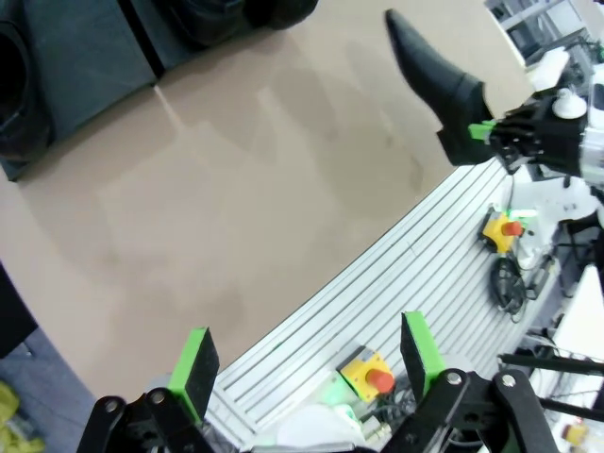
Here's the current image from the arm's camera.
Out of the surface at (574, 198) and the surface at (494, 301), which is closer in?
the surface at (574, 198)
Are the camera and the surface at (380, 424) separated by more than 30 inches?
no
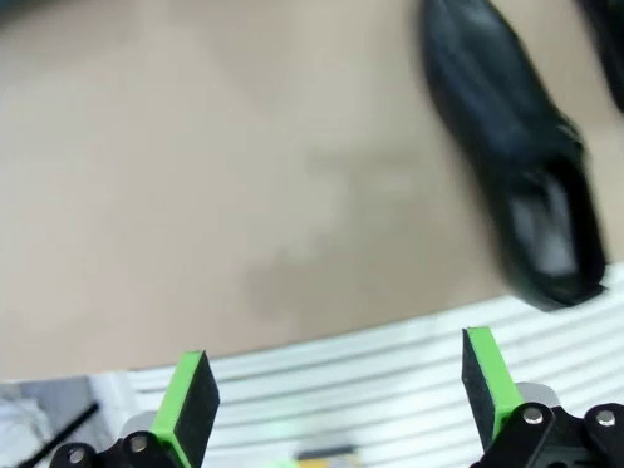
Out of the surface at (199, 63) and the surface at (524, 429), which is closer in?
the surface at (524, 429)
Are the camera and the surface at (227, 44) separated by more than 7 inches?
yes
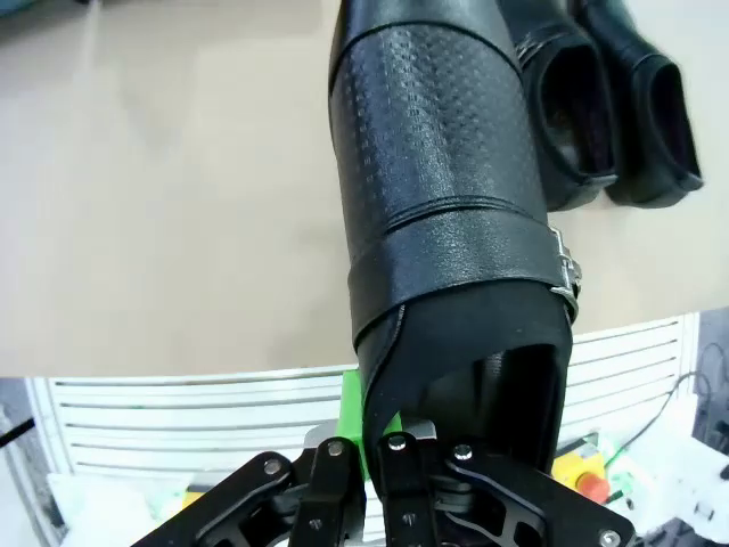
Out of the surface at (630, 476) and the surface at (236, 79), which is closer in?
the surface at (236, 79)
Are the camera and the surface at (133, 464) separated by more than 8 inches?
yes
